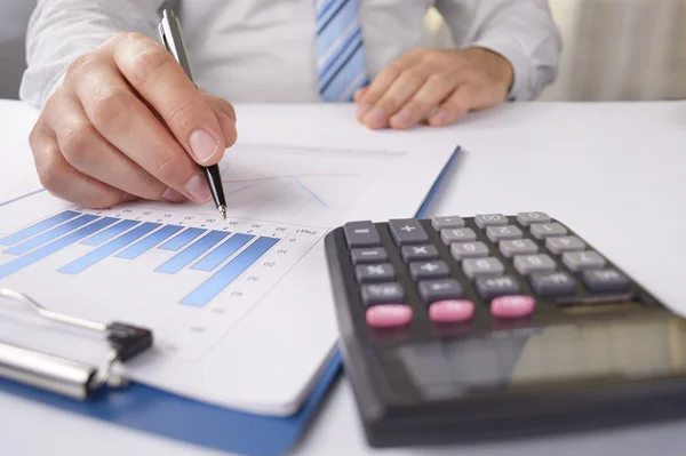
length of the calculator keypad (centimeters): 10
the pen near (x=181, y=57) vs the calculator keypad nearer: calculator keypad
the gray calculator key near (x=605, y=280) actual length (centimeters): 2
